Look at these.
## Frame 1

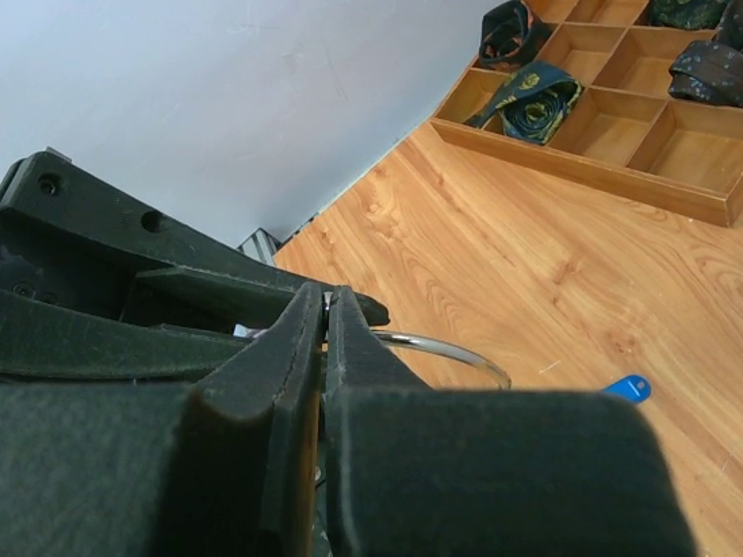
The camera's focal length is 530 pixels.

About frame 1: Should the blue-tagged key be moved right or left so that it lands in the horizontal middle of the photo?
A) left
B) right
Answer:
A
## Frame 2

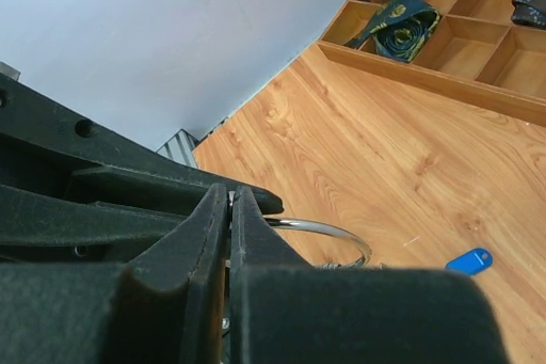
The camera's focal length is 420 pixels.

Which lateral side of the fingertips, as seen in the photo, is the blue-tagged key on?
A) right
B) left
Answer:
A
